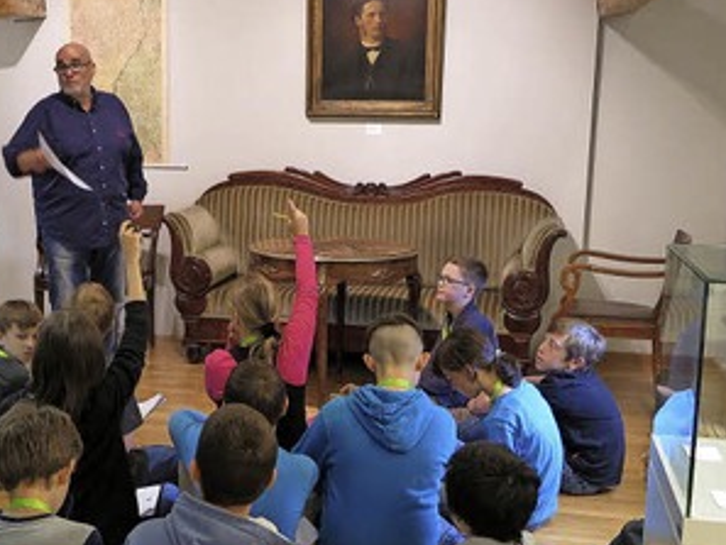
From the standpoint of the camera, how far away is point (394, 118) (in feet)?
21.3

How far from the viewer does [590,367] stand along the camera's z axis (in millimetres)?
4074

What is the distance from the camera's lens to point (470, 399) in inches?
154

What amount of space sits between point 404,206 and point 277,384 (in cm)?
369

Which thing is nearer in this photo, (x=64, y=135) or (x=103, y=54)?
(x=64, y=135)

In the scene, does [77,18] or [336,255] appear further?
[77,18]

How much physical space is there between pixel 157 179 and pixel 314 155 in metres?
1.08

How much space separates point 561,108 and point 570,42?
400 mm

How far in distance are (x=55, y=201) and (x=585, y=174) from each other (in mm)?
3322

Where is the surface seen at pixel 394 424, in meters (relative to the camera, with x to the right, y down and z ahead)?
(0.09, 0.43, 2.88)

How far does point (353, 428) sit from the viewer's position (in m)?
2.94

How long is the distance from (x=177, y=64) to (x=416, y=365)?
4.12 meters

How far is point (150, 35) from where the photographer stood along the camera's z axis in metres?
6.53

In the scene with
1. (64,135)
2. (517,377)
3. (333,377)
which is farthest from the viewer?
(333,377)

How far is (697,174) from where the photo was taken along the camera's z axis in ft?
21.3

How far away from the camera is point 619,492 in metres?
4.09

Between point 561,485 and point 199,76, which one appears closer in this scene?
point 561,485

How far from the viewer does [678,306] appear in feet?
7.55

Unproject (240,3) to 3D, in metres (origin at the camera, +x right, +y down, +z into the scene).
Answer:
(-0.79, -1.74, 6.47)

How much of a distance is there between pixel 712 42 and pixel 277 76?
2638mm

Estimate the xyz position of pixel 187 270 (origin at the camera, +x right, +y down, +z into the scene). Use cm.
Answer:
(-102, -1, 574)

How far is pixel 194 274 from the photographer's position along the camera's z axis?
5.73 m

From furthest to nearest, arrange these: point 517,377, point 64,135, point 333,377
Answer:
point 333,377 > point 64,135 > point 517,377
